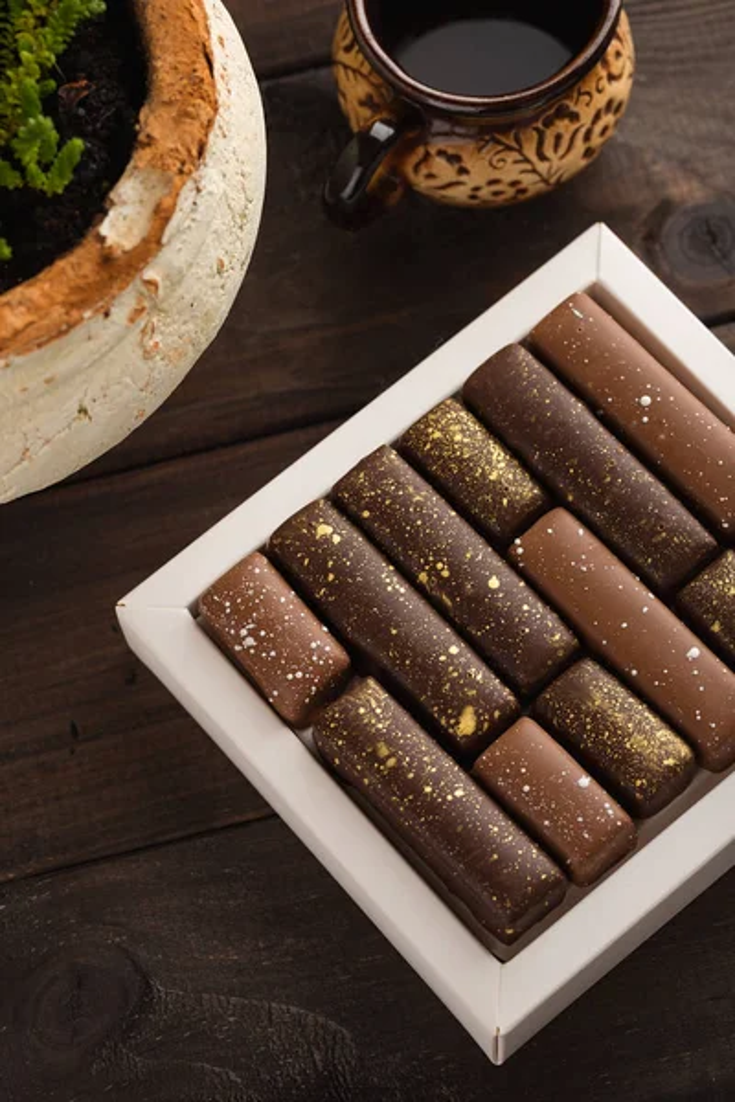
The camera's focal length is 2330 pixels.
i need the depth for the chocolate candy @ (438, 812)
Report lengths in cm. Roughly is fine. Around 63 cm.
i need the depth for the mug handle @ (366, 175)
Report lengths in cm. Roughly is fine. Around 67 cm.
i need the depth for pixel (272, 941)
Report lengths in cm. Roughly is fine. Around 70 cm.
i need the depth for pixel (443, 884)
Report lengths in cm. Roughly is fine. Around 65 cm.
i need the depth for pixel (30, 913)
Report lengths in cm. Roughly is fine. Around 71 cm.
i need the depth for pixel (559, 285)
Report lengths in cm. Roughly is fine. Around 67 cm.
